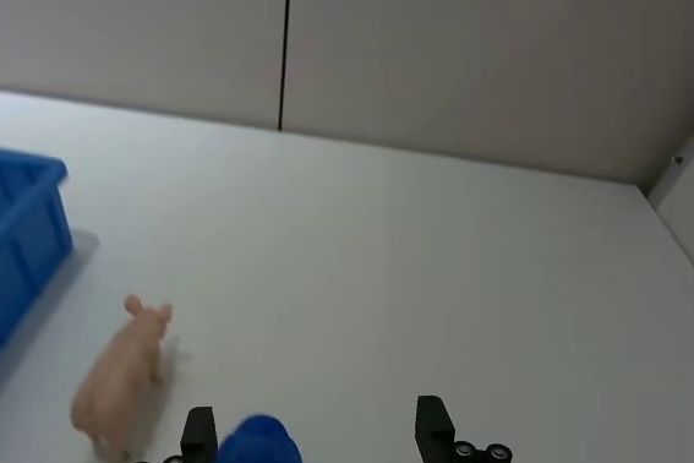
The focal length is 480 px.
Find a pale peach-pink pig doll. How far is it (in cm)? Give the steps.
Position in the image: (125, 370)
Edges: (96, 363), (149, 385)
Span in pixels = √((149 − 96)² + (385 − 363)²) = 57 px
True span ≈ 3.1 cm
Distance from the camera = focal length × true span / span in pixels = 480 × 3.1 / 57 = 26.1 cm
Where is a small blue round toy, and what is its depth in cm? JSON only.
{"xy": [258, 459], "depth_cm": 23.3}
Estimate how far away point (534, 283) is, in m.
0.424
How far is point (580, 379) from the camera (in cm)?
35.0
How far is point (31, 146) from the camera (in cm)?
49.9
